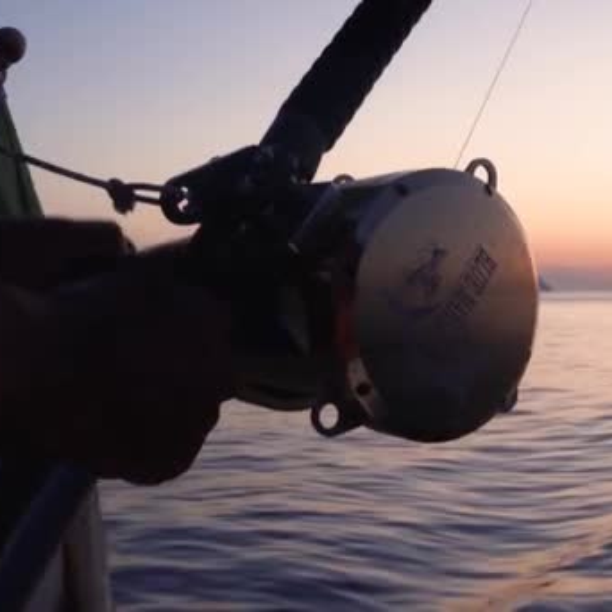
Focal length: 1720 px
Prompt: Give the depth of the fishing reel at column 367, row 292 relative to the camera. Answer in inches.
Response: 30.3 inches

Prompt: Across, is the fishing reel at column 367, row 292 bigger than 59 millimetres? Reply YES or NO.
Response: YES

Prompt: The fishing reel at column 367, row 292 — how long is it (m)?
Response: 0.180 metres

